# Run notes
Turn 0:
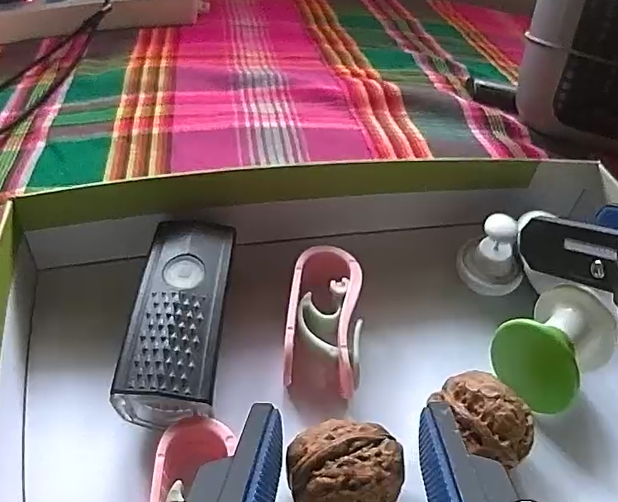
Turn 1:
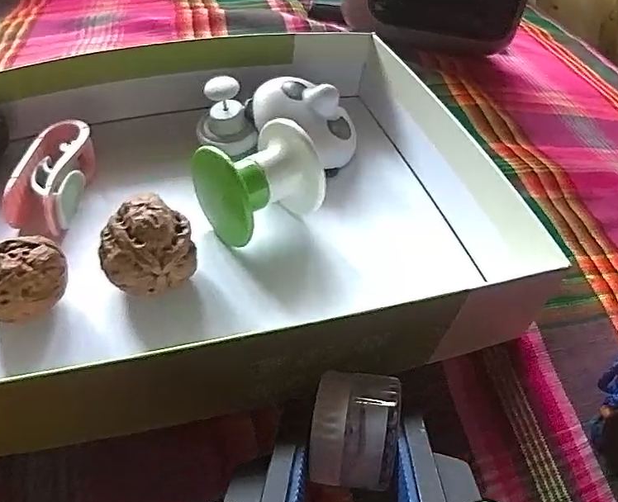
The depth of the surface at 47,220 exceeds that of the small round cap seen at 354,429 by 46mm.
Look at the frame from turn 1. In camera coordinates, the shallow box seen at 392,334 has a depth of 117mm.
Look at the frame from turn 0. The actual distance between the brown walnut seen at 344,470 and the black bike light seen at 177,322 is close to 59mm.
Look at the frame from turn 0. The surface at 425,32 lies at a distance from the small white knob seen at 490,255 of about 292mm.
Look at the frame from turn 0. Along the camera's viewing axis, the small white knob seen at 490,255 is 172mm out.
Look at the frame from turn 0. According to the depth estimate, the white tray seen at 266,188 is 172mm from the camera.
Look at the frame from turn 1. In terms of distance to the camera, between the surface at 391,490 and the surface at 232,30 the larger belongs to the surface at 232,30.
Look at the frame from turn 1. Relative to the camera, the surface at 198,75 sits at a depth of 204mm.
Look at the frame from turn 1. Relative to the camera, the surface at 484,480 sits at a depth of 119mm.
